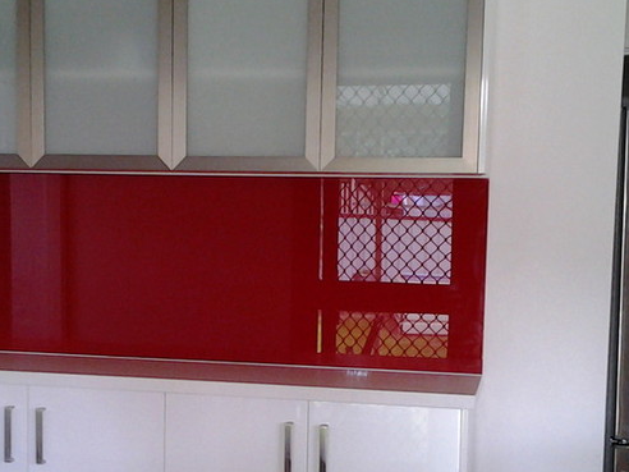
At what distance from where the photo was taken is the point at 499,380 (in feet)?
10.1

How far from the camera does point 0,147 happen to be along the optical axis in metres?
3.07

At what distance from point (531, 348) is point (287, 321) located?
0.77m

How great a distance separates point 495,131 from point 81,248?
141cm

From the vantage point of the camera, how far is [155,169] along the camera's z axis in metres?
2.99

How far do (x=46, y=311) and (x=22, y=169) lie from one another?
0.56 meters

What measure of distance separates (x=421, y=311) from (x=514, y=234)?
0.37 metres

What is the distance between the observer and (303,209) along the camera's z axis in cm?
322

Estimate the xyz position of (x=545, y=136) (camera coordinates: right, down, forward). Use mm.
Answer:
(691, -297, 3068)

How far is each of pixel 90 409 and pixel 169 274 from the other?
1.86 feet

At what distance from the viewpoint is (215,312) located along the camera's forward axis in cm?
328

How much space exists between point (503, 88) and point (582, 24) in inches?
11.4

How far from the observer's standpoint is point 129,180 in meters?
3.33

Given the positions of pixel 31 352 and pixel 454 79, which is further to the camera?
pixel 31 352

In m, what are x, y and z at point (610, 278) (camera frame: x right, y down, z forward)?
(0.88, 0.13, 3.04)

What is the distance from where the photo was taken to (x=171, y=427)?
291 centimetres

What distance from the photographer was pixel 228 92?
2.97 m

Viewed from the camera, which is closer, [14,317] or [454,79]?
[454,79]

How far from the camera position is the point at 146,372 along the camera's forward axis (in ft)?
9.93

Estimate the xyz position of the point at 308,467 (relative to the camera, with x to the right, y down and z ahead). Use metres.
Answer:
(-0.02, 0.66, 2.83)
